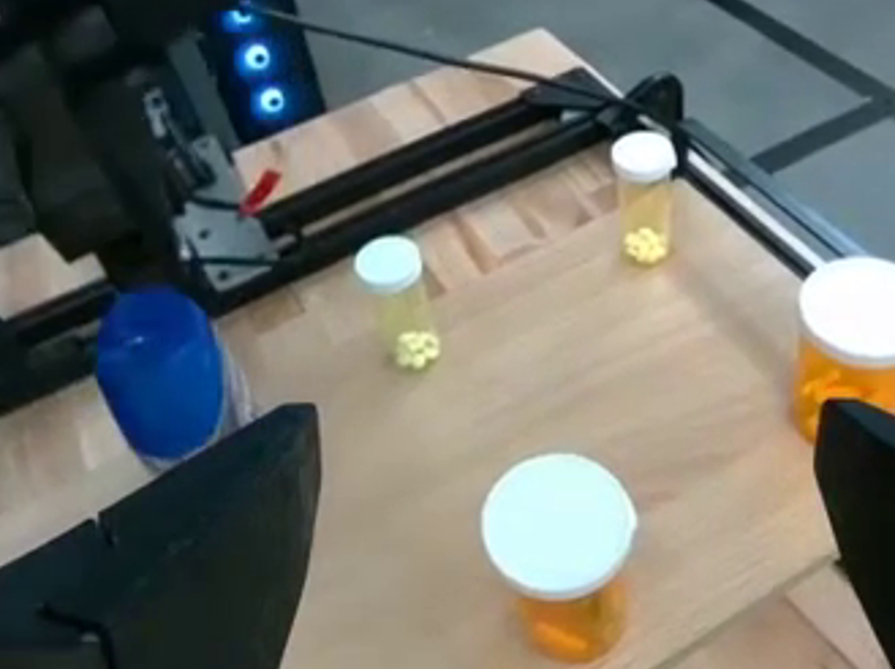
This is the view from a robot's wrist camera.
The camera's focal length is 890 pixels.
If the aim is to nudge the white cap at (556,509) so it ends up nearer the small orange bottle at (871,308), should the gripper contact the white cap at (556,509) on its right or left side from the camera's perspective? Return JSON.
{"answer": "left"}
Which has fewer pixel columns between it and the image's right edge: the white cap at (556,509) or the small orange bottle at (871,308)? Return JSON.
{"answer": "the small orange bottle"}
